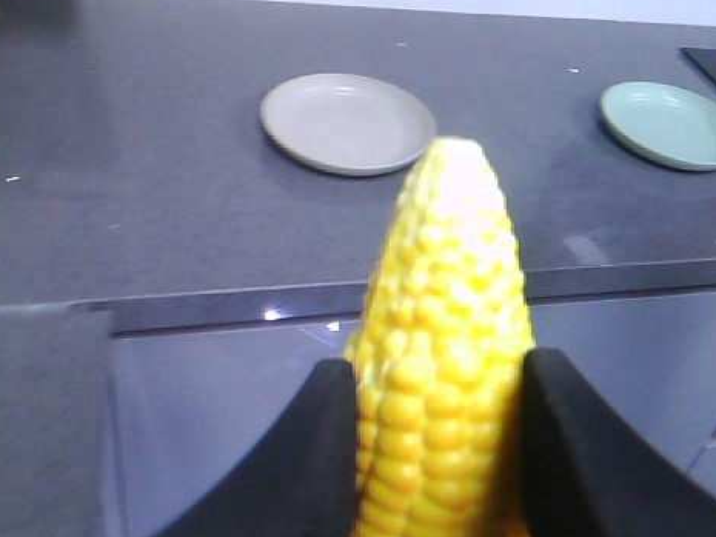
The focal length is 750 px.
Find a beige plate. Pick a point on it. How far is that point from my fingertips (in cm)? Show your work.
Where the fingertips would meet: pixel (440, 401), depth ≈ 12.0 cm
Beige plate: pixel (345, 122), depth ≈ 85.9 cm
Ahead = object depth − fingertip depth = 85.9 − 12.0 = 73.9 cm
Right of the fingertips ≈ -10.6 cm
Down from the fingertips ≈ -13.4 cm
Straight-line distance = √(ahead² + right² + down²) = √(73.9² + (-10.6)² + (-13.4)²) = 75.8 cm
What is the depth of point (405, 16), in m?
1.230
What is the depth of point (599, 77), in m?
1.087
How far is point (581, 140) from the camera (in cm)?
101.8
